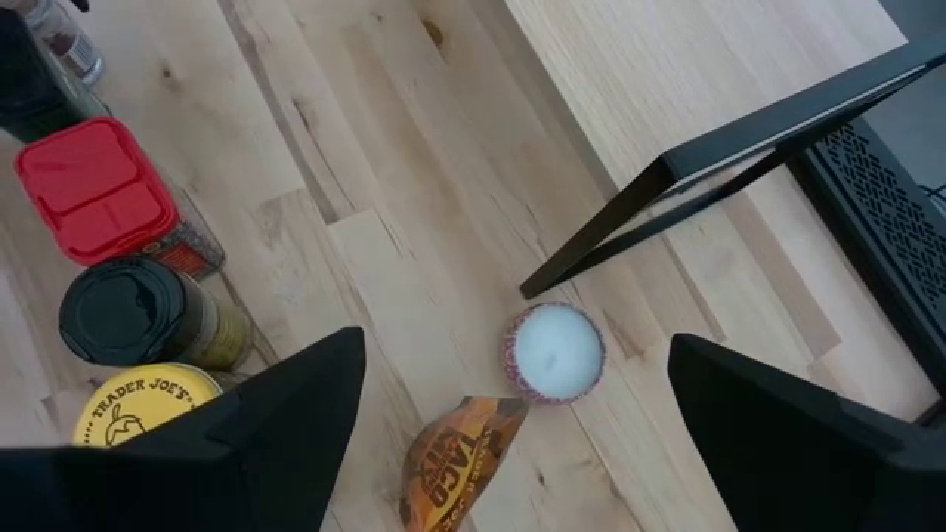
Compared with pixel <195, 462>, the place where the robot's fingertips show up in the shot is higher.
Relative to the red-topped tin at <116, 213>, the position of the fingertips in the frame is lower.
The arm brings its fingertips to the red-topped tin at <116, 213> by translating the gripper 173 millimetres to the left, 4 millimetres up and 113 millimetres forward.
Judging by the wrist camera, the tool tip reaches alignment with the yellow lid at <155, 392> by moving down.
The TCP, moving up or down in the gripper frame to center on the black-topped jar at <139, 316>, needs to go 26 millimetres down.
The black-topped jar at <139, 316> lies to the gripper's left.
